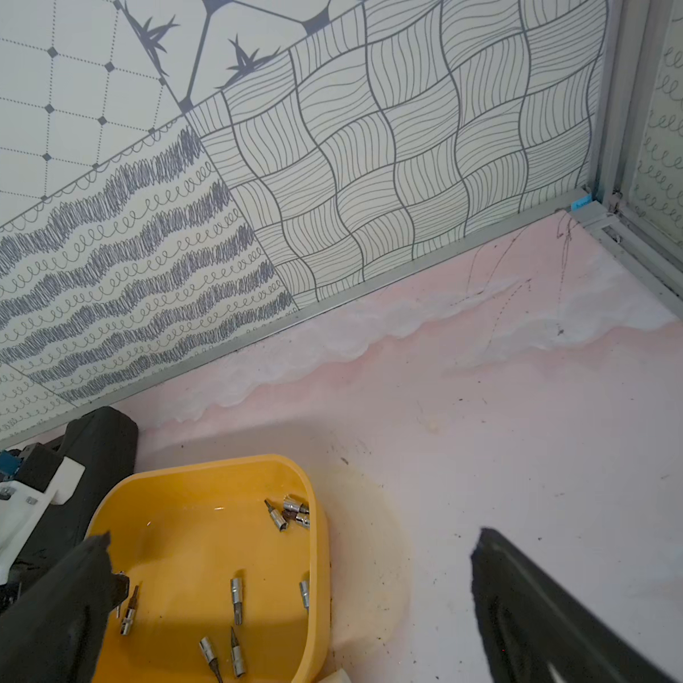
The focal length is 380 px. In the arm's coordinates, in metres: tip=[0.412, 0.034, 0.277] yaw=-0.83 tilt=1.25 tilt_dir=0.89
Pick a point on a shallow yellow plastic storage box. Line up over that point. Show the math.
Shallow yellow plastic storage box: pixel (187, 522)
Where the gripper would land: (440, 660)
Error right in the picture: about -0.231 m
Error up in the picture: about 0.112 m
Picture right, in the arm's axes = (cos(yaw), sin(yaw)) = (cos(-0.83), sin(-0.83)) = (0.675, -0.738)
Picture up, in the arm's axes = (-sin(yaw), cos(yaw)) = (0.738, 0.675)
Move = error right * picture right + error up * picture up = -0.231 * (0.675, -0.738) + 0.112 * (0.738, 0.675) = (-0.073, 0.246) m
Goal = tip + move = (0.412, 0.034) + (-0.073, 0.246) = (0.339, 0.280) m
Length of the move = sqrt((-0.073)^2 + 0.246^2) = 0.257 m
Already lined up (within 0.02 m)? 0.257 >= 0.02, so no
